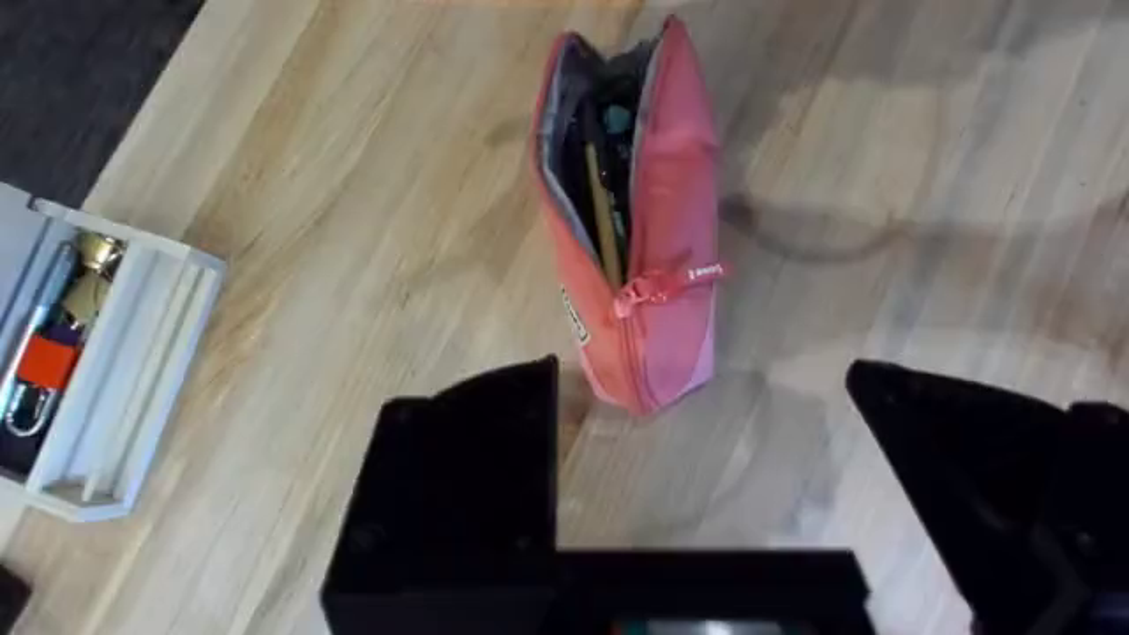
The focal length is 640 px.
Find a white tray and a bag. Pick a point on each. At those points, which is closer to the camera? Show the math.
White tray: pixel (89, 388), depth ≈ 41.7 cm
Bag: pixel (657, 247), depth ≈ 34.4 cm
Comparison: 34.4 < 41.7
Answer: bag
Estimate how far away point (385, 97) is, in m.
0.47
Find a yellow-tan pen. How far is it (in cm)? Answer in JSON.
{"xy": [605, 210], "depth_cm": 39.5}
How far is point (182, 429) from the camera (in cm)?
44.1
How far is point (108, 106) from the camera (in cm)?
151.4
